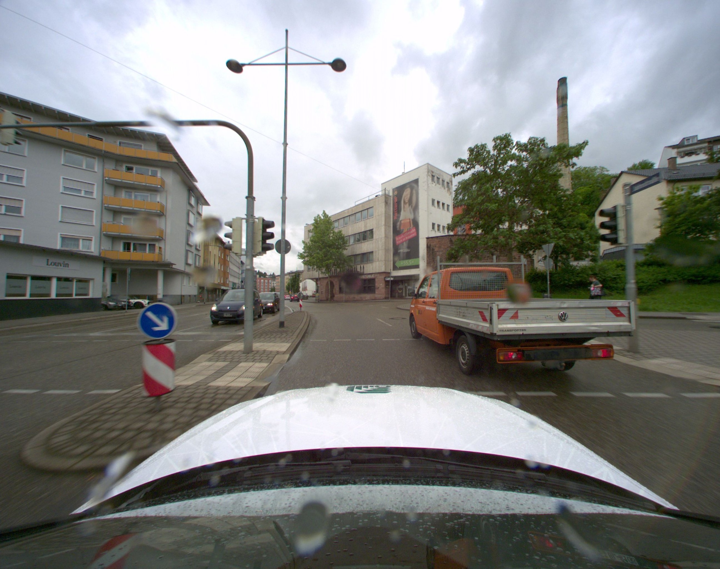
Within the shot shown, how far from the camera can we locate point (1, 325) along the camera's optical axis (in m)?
13.9

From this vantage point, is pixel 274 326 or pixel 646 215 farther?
pixel 646 215

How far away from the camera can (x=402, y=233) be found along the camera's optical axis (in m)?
37.0

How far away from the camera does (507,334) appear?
3.10 meters

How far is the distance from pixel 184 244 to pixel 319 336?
116ft

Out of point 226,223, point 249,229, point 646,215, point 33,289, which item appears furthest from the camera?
point 646,215

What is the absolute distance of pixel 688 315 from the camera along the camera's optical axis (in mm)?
10897

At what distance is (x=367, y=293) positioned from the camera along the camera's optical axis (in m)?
40.8

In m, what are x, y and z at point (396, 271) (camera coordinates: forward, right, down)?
(37.70, 4.36, -1.58)

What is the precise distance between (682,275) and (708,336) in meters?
15.8

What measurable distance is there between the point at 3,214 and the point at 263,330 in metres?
32.8

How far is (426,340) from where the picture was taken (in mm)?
7135

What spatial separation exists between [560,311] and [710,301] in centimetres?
1830

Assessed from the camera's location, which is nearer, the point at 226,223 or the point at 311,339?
the point at 226,223

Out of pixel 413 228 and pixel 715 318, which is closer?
pixel 715 318

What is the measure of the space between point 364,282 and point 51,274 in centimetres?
3153

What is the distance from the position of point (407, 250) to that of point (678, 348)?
30.9m

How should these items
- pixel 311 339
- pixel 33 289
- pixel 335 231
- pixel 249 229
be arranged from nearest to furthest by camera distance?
pixel 249 229, pixel 311 339, pixel 33 289, pixel 335 231

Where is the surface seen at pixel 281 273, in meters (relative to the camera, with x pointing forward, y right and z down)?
(10.19, -3.17, -0.34)

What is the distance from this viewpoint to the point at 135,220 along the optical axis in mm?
29675

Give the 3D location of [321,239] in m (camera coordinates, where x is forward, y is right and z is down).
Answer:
(39.14, -6.27, -6.27)

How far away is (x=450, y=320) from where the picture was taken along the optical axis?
4.89 meters

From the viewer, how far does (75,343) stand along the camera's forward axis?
28.8 ft
